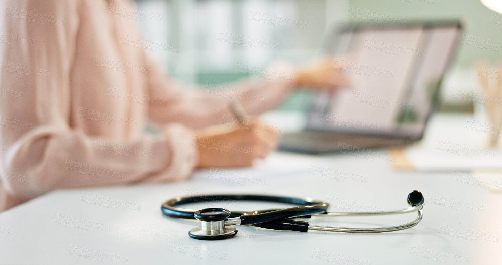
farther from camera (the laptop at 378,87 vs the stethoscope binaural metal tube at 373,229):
the laptop
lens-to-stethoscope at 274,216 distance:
52.6 centimetres
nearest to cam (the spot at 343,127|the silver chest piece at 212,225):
the silver chest piece at 212,225
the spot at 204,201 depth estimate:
64.0 centimetres
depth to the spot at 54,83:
71.9 centimetres
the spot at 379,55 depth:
110.8 centimetres
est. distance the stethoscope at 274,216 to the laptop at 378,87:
62.5 centimetres
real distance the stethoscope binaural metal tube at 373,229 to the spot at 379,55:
64.5 centimetres
